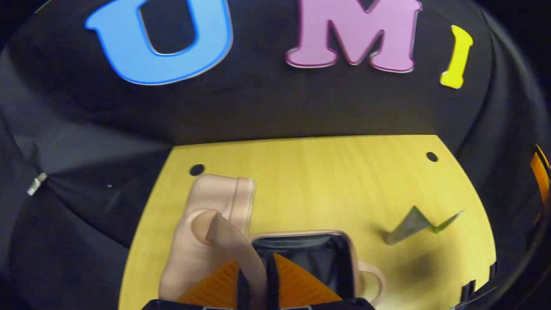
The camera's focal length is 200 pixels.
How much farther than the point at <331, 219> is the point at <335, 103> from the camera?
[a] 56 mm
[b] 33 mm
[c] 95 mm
c
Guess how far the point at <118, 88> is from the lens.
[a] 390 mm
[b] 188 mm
a
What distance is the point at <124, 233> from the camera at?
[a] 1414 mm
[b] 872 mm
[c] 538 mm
c
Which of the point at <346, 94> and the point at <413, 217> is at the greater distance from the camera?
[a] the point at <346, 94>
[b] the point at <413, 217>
a
